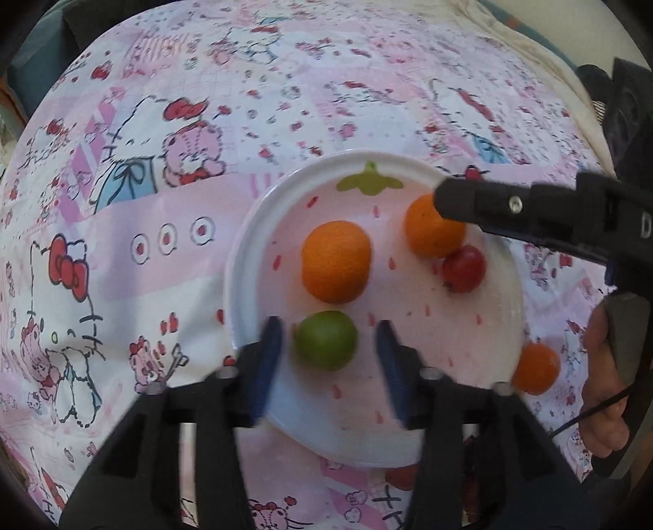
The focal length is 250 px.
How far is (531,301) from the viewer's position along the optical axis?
0.166 metres

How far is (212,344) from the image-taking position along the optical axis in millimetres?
119

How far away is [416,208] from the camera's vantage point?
0.152 metres

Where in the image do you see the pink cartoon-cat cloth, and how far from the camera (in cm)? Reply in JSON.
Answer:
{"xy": [123, 245], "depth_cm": 11.5}

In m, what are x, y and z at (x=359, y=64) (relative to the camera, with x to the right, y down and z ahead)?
(0.037, -0.231, 0.226)

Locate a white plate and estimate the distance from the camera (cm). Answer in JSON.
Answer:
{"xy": [241, 281], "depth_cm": 12.0}

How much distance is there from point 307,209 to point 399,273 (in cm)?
7.3

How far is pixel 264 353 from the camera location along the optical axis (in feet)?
0.290

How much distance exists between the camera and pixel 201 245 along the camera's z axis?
0.423ft

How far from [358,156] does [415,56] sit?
0.261 m

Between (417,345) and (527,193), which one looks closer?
(527,193)

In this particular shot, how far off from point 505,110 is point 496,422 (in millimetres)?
401

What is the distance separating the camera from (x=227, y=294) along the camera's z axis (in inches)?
4.44

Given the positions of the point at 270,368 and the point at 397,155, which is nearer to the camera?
the point at 270,368

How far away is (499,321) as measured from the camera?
5.92 inches

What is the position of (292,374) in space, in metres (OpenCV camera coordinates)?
(-0.019, 0.058, 0.121)

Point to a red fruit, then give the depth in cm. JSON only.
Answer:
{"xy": [464, 269], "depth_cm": 14.8}

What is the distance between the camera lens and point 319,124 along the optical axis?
0.572ft

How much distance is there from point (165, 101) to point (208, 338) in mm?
208

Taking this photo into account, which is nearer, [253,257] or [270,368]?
[270,368]

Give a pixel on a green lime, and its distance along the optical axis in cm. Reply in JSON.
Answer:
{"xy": [327, 341], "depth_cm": 10.6}
